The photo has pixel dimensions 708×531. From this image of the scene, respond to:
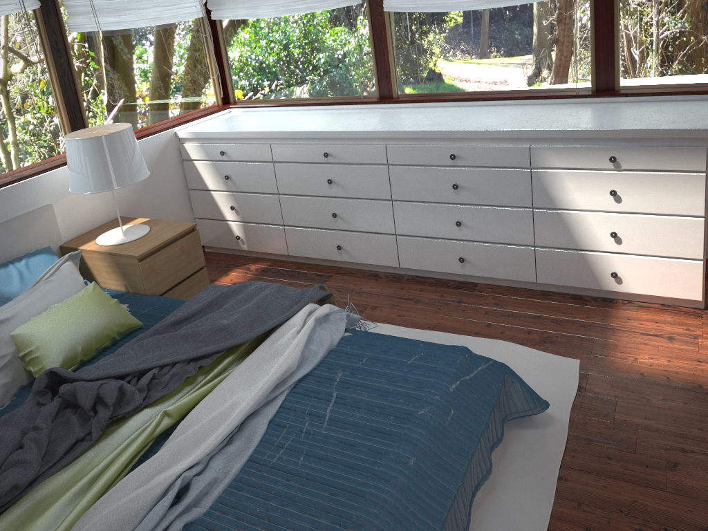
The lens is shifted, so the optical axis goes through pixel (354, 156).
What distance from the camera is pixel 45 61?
3.35 m

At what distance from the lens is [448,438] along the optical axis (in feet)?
6.20

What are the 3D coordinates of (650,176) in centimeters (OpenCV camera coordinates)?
(134, 9, 274)

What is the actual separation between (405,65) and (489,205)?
3.89 feet

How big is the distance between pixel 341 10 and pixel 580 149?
74.2 inches

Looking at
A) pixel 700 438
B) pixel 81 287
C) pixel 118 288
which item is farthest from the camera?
pixel 118 288

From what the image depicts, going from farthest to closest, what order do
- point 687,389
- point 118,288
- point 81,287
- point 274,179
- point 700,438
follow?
point 274,179
point 118,288
point 81,287
point 687,389
point 700,438

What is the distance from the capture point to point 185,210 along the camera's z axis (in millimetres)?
4123

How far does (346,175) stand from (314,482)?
1955 millimetres

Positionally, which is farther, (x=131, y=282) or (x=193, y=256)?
(x=193, y=256)

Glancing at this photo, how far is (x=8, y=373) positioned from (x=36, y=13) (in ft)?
6.34

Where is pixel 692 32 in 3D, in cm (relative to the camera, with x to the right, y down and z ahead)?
(175, -64, 312)

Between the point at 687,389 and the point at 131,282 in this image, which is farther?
the point at 131,282

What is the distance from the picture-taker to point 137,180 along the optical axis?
10.2ft

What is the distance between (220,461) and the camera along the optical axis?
70.8 inches

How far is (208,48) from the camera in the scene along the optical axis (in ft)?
14.8

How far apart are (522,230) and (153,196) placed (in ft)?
7.51

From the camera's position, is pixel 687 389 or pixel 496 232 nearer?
pixel 687 389

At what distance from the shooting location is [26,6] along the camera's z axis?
3.20m

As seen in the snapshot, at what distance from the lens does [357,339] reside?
240 centimetres

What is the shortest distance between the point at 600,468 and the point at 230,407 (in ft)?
4.10

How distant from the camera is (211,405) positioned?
6.67ft

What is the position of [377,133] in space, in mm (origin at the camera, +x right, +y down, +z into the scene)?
(131, -126, 3319)
